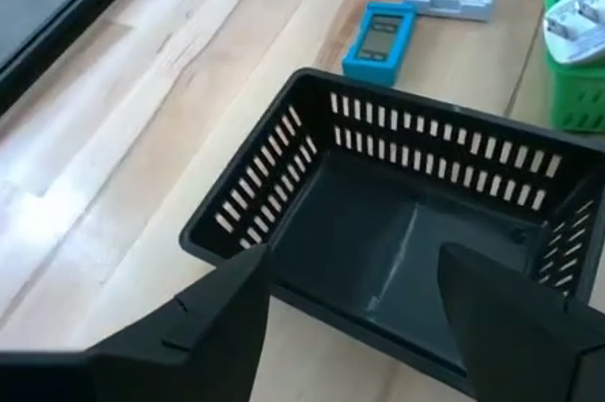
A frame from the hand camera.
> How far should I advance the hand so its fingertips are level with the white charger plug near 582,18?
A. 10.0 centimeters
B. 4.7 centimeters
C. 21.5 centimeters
A. 10.0 centimeters
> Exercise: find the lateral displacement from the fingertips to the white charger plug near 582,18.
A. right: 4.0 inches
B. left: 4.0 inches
A. right: 4.0 inches
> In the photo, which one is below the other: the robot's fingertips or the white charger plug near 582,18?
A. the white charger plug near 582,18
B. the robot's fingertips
B. the robot's fingertips
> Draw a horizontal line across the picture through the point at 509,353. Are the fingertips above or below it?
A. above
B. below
A. above
